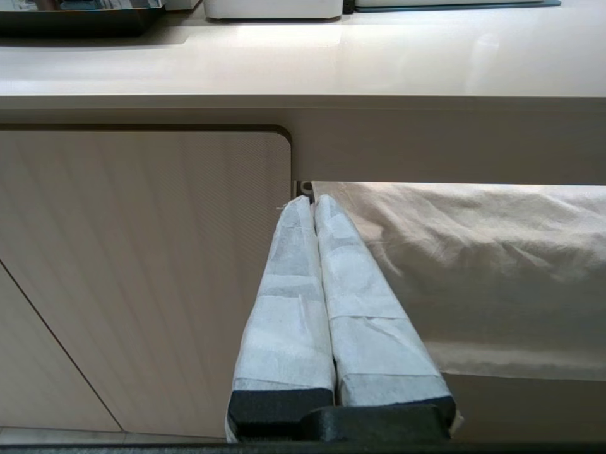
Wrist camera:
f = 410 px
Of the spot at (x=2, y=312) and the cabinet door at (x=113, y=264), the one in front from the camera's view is the cabinet door at (x=113, y=264).
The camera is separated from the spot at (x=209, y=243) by 20 inches.
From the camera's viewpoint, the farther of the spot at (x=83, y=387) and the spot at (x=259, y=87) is the spot at (x=83, y=387).
